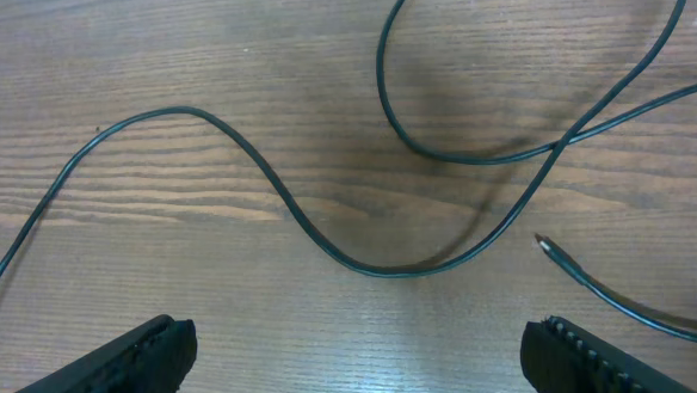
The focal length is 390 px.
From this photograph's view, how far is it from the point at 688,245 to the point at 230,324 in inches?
11.22

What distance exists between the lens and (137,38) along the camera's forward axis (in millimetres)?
327

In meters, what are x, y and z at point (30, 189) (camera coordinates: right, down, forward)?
(-0.250, -0.006, 0.310)

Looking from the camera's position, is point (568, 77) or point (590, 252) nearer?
point (590, 252)

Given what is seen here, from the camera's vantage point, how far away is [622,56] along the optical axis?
0.829 ft

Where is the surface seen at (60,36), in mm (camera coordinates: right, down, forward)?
(-250, -139, 343)

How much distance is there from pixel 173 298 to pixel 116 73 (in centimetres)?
19.2

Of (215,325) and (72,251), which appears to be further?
(72,251)

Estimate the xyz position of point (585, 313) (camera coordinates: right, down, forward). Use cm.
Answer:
(13.9, 6.9, 22.0)

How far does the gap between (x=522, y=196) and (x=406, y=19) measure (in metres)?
0.154

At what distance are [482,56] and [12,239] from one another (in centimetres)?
37.6

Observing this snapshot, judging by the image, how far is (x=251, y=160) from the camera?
11.09 inches

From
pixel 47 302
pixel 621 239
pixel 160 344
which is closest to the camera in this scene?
pixel 160 344

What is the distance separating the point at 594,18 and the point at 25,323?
0.457 m

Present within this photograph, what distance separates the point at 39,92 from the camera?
33.2cm

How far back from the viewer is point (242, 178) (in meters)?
0.280

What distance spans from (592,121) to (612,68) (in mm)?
41

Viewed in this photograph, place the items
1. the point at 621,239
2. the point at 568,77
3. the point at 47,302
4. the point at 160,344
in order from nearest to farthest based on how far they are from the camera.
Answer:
1. the point at 160,344
2. the point at 621,239
3. the point at 568,77
4. the point at 47,302

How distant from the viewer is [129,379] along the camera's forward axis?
7.9cm

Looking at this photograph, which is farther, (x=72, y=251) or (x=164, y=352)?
(x=72, y=251)

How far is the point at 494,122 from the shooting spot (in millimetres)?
257

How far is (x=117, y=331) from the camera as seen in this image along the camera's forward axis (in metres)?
0.269

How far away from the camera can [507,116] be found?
0.842ft
